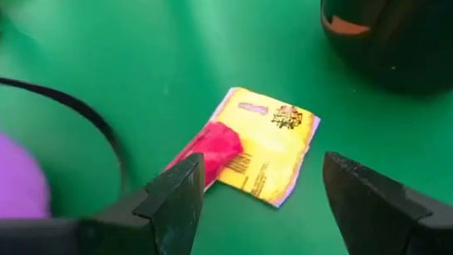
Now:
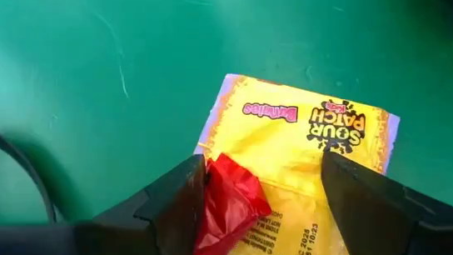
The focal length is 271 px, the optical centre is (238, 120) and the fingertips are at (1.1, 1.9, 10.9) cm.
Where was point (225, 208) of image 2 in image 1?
[218, 149]
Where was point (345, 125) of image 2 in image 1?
[291, 116]
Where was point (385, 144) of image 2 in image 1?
[311, 128]
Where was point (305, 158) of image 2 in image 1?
[268, 131]
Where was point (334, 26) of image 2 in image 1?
[289, 68]
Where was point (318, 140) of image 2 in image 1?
[276, 122]
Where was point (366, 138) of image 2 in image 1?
[302, 124]
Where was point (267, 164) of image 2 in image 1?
[247, 132]
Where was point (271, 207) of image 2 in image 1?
[244, 151]
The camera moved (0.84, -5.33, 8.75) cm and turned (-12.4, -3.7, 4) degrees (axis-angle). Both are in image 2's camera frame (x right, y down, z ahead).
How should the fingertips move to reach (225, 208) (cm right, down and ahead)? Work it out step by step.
Same point in image 1: (218, 149)
Lens distortion: small
With the camera's turn undone = (218, 149) rotated by (12.4, 3.7, -4) degrees = (236, 91)
Shift in y = 91 - 208 = -117 px
Pixels from centre = 91 - 120 = -29 px
Depth = (focal length · move down - pixels from centre · move ahead) / shift = (271 · (-5.33) - (-29) · 8.75) / (-117) = (-1444.43 - (-253.75)) / (-117) = -1190.68 / (-117) = 10.2 cm
Right of the camera = (x - centre x) · depth / focal length = (225 - 238) · 10.2 / 271 = -0.5 cm
Down from the camera = (y - centre y) · depth / focal length = (208 - 120) · 10.2 / 271 = 3.3 cm
Offset = (right, down, depth) - fingertips = (-0.5, 3.3, 10.2) - (1.1, 1.9, 10.9) = (-1.6, 1.4, -0.7) cm
Between the fingers? maybe
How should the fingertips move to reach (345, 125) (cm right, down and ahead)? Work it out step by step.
Same point in image 1: (291, 116)
Lens distortion: small
With the camera's turn undone = (291, 116) rotated by (12.4, 3.7, -4) degrees = (309, 51)
Shift in y = 51 - 125 = -74 px
Pixels from centre = 51 - 120 = -69 px
Depth = (focal length · move down - pixels from centre · move ahead) / shift = (271 · (-5.33) - (-69) · 8.75) / (-74) = (-1444.43 - (-603.75)) / (-74) = -840.68 / (-74) = 11.4 cm
Right of the camera = (x - centre x) · depth / focal length = (345 - 238) · 11.4 / 271 = 4.5 cm
Down from the camera = (y - centre y) · depth / focal length = (125 - 120) · 11.4 / 271 = 0.2 cm
Offset = (right, down, depth) - fingertips = (4.5, 0.2, 11.4) - (1.1, 1.9, 10.9) = (3.4, -1.7, 0.5) cm
Between the fingers? maybe
